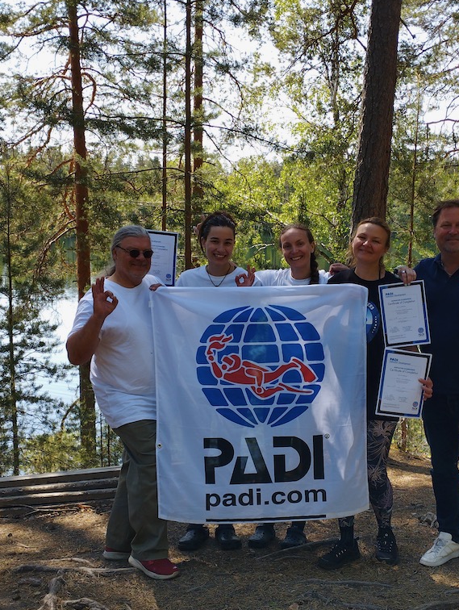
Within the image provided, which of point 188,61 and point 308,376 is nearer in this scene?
point 308,376

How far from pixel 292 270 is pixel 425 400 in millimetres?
1193

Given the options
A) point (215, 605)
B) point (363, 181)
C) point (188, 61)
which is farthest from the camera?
point (188, 61)

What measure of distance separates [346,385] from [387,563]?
46.2 inches

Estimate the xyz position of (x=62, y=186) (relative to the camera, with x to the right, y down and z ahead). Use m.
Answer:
(-3.07, -2.19, 12.76)

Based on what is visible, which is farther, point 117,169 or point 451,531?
point 117,169

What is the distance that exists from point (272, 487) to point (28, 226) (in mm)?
9923

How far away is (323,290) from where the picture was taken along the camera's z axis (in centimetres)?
410

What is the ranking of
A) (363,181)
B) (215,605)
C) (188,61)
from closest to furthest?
(215,605) → (363,181) → (188,61)

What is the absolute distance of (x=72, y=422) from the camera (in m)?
13.6

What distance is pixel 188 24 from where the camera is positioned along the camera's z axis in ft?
37.7

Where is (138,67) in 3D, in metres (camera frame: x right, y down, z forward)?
(-1.61, -4.26, 12.28)

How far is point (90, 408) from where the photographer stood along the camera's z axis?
505 inches

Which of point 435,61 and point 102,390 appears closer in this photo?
point 102,390

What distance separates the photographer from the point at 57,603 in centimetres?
366

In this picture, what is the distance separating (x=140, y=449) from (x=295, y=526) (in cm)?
127

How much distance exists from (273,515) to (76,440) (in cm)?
902

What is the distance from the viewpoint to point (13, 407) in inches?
466

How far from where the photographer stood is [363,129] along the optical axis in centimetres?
656

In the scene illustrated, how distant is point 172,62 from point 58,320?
531 centimetres

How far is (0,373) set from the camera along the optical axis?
38.9 feet

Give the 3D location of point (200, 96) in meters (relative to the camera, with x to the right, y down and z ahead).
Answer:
(-0.49, -3.67, 11.97)

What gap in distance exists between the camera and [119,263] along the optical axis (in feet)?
13.2
